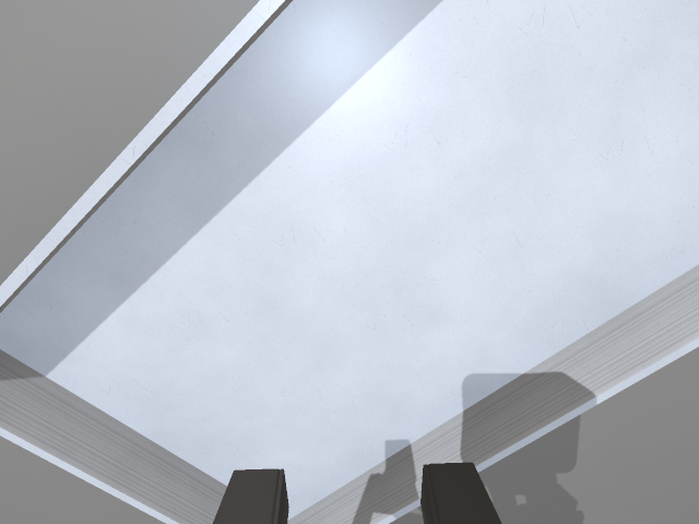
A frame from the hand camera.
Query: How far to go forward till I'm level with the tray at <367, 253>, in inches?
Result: 3.7 inches
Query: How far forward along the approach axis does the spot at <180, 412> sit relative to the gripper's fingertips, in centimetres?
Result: 9.3 centimetres
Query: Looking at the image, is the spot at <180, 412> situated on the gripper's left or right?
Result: Left
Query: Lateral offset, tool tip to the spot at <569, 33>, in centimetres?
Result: Right 6.8 centimetres
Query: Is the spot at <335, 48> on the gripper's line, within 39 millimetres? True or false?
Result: False
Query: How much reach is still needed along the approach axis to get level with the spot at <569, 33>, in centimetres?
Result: 9.5 centimetres
